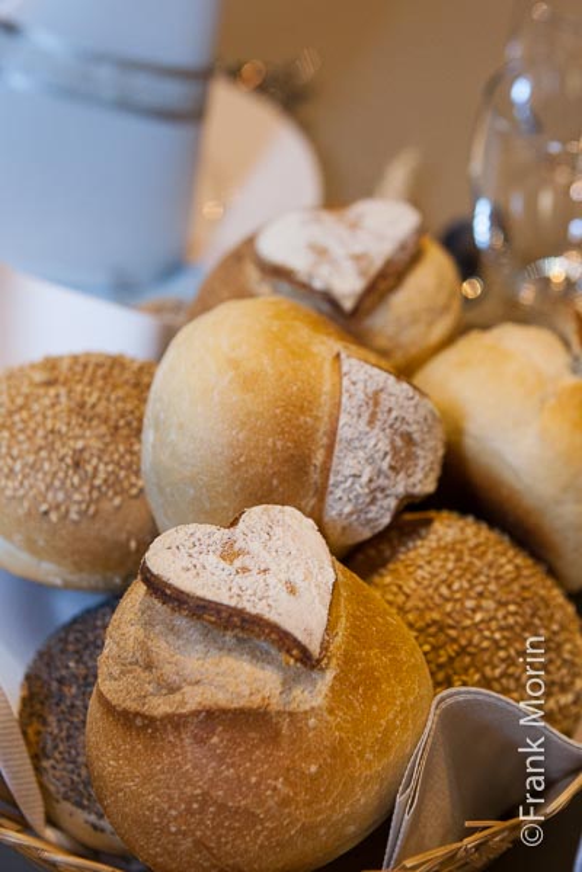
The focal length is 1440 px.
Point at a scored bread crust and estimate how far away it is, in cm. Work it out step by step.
Pixel: (253, 736)
Endpoints: (90, 765), (428, 707)
Size in pixels = √((428 − 90)² + (765 − 707)²) = 343 px
True size ≈ 8.5 cm
Distance from the camera = focal length × true size ÷ size in pixels = 1440 × 8.5 ÷ 343 = 35.7 cm
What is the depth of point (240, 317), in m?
0.420
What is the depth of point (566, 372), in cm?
46.0
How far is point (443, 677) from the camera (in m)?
0.410
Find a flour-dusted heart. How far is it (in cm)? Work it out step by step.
Pixel: (379, 451)
Endpoints: (361, 541), (393, 374)
Size in pixels = √((393 − 361)² + (541 − 374)²) = 170 px
True size ≈ 4.9 cm
Distance from the camera = focal length × true size ÷ size in pixels = 1440 × 4.9 ÷ 170 = 41.5 cm
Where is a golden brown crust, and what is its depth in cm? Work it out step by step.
Pixel: (271, 422)
Endpoints: (149, 404), (440, 448)
Size in pixels = √((440 − 149)² + (448 − 404)²) = 294 px
True size ≈ 8.3 cm
Distance from the camera = focal length × true size ÷ size in pixels = 1440 × 8.3 ÷ 294 = 40.7 cm
